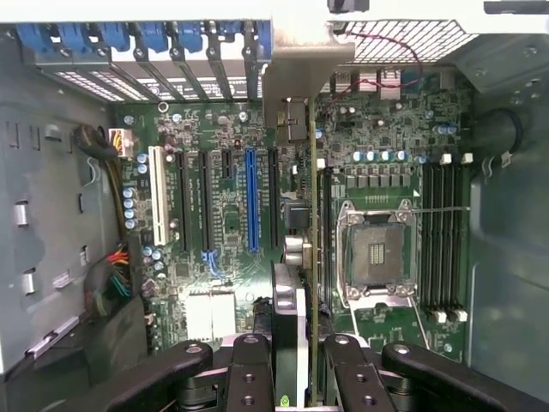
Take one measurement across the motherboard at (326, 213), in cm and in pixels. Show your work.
Real size: about 31.3 cm
Edges: (126, 209), (465, 216)
Apparent size = sqrt((465 - 126)^2 + (216 - 209)^2) = 339 px
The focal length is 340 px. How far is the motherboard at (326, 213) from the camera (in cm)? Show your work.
Depth = focal length * real size / apparent size = 340 * 31.3 / 339 = 31.4 cm
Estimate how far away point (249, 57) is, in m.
0.194
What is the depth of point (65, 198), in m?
0.227
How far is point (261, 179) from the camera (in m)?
0.306
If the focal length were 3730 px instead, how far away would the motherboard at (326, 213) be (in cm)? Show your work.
Depth = focal length * real size / apparent size = 3730 * 31.3 / 339 = 344.4 cm
